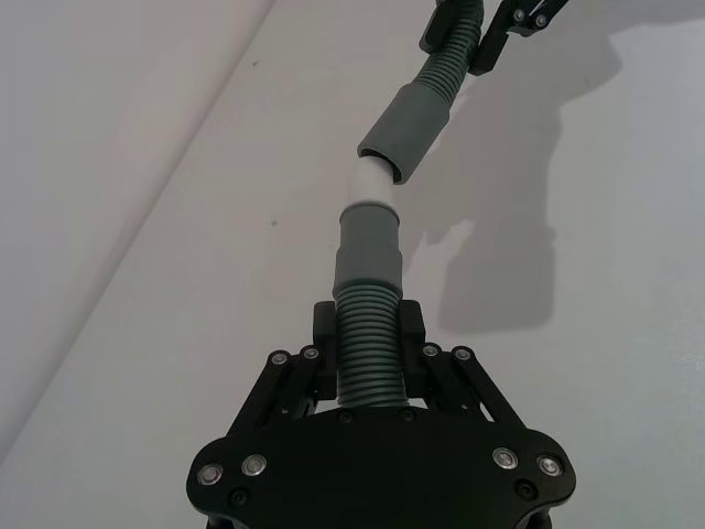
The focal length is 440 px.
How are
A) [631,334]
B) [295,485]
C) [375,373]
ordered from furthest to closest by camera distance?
[631,334] > [375,373] > [295,485]

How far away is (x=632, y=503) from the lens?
0.165m

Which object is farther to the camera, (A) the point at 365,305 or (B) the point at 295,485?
(A) the point at 365,305

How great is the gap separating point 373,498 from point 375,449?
12 mm

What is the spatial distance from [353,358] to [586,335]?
0.130 metres

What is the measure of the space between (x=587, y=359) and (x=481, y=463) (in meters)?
0.135

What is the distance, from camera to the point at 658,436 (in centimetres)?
17.6

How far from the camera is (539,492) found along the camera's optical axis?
0.295ft

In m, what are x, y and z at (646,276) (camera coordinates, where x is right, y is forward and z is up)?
(0.149, 0.217, -0.005)

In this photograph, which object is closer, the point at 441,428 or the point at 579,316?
the point at 441,428

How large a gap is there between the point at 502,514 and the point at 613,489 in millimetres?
117

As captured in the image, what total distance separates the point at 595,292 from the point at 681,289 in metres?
0.037

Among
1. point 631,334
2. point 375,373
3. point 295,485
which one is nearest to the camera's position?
point 295,485

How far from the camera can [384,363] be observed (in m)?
0.143

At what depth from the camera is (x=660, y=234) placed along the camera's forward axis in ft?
0.744

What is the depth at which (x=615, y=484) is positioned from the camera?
0.558 feet

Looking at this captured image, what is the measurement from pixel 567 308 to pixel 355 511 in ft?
0.573

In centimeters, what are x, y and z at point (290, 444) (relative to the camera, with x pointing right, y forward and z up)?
(-1.4, 10.0, -4.1)

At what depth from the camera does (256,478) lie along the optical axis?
3.67 inches

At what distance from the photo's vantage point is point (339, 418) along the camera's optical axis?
0.107 meters

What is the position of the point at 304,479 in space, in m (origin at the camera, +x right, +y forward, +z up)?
(-0.010, 0.093, -0.046)

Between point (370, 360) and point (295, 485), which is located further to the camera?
point (370, 360)

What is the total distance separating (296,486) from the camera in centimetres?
9.1
